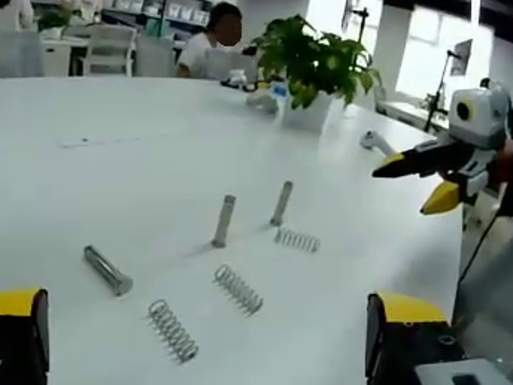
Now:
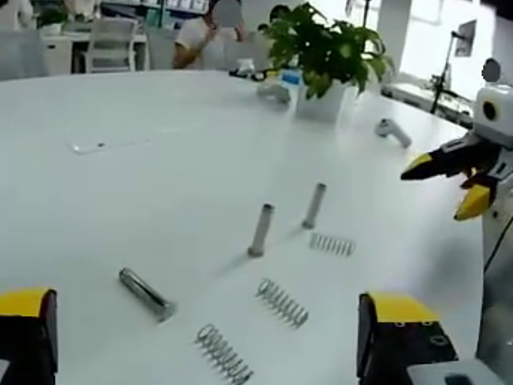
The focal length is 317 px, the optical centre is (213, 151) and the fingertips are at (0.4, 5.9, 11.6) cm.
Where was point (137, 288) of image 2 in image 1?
[99, 265]
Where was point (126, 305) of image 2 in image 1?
[86, 279]
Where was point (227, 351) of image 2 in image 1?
[176, 328]
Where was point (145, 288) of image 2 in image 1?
[106, 266]
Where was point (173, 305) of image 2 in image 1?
[129, 281]
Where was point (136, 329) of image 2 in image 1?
[93, 301]
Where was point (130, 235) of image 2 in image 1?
[104, 222]
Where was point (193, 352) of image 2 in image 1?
[144, 327]
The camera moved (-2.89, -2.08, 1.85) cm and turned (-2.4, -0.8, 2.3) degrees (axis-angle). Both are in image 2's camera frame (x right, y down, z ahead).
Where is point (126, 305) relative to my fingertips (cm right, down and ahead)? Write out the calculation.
Same point in image 1: (86, 279)
Lens distortion: large, but it mostly cancels out here
Corrected for the turn = (86, 279) rotated by (2.4, 0.8, -2.3) degrees = (98, 268)
Shift in y = 268 - 305 = -37 px
Pixels from centre = 268 - 151 = 117 px
Depth = (focal length × move down - pixels from centre × move ahead) / shift = (317 × (-2.08) - 117 × 1.85) / (-37) = (-659.36 - 216.45) / (-37) = -875.81 / (-37) = 23.7 cm
Right of the camera ≈ -7.3 cm
Down from the camera ≈ 12.9 cm
Offset = (right, down, depth) - fingertips = (-7.3, 12.9, 23.7) - (0.4, 5.9, 11.6) = (-7.7, 7.0, 12.1) cm
Between the fingers? no
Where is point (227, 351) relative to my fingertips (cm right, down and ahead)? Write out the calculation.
Same point in image 1: (176, 328)
Lens distortion: too large to triangulate
Depth by eye ≈ 20.1 cm
Right of the camera ≈ 1.0 cm
Down from the camera ≈ 14.8 cm
Offset = (right, down, depth) - fingertips = (1.0, 14.8, 20.1) - (0.4, 5.9, 11.6) = (0.6, 8.9, 8.5) cm
Between the fingers? no
